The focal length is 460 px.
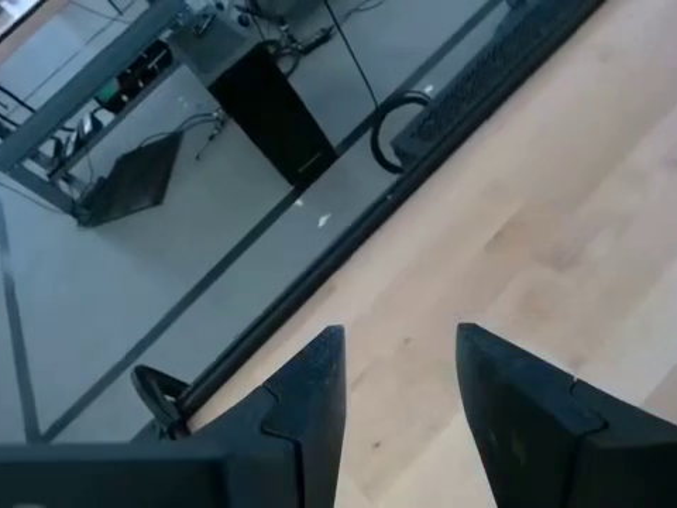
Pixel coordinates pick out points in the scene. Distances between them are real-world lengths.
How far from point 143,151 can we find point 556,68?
2509 millimetres

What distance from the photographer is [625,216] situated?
410 mm

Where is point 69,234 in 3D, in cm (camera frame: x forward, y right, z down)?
(252.7, -146.1, -10.3)

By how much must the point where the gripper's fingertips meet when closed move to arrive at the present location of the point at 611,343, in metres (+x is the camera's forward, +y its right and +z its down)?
(0.251, 0.208, 0.053)

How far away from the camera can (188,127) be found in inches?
101.18

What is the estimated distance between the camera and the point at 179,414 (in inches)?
19.45

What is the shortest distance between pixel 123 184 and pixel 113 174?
0.170 m

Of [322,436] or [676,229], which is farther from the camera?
[676,229]

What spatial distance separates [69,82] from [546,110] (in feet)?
7.824

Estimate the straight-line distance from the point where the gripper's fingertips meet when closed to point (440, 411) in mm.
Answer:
315

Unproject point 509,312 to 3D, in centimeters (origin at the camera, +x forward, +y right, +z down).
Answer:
(41.1, 15.7, 5.3)

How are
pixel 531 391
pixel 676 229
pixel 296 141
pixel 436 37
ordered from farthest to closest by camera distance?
pixel 436 37 > pixel 296 141 > pixel 676 229 > pixel 531 391

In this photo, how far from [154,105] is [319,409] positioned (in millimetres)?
3201

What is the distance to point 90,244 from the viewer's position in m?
2.382

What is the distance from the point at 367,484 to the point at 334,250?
243 mm

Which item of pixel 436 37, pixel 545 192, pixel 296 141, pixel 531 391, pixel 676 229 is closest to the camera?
pixel 531 391

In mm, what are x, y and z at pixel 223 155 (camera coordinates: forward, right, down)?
(2275, -563, -482)

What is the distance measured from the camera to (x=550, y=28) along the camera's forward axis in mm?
554

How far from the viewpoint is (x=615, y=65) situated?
503 millimetres

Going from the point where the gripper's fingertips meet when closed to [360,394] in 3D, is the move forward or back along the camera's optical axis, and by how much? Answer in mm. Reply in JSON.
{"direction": "forward", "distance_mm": 323}

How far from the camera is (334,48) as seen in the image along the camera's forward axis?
7.783ft

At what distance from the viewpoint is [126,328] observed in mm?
1926

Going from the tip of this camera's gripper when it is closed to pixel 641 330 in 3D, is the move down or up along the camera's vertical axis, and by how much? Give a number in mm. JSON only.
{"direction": "down", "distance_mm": 42}

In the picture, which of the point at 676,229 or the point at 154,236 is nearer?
the point at 676,229

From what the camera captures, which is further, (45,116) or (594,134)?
(45,116)

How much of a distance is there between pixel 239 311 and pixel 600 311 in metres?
1.449

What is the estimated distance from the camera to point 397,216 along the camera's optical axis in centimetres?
52.7
